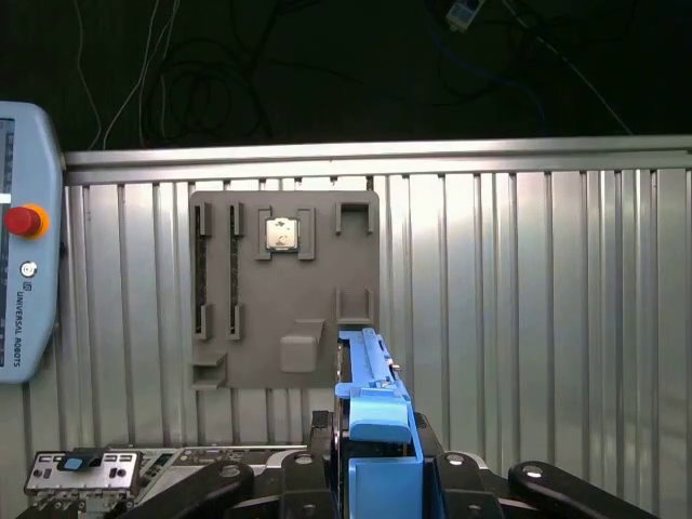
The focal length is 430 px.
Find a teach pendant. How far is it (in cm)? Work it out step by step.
Pixel: (22, 293)
Endpoints: (31, 104), (31, 376)
Size in pixels = 376 − 104 = 272 px
Physical size ≈ 28.7 cm
Depth = focal length × physical size ÷ size in pixels = 430 × 28.7 ÷ 272 = 45.4 cm
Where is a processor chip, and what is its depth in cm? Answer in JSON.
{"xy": [282, 234], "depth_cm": 45.8}
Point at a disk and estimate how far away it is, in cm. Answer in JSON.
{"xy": [375, 403], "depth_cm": 12.8}
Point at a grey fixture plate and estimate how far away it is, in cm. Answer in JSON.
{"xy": [283, 285], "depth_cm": 47.0}
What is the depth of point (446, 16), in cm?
128.7
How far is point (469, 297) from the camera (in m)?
0.481
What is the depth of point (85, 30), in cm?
130.9
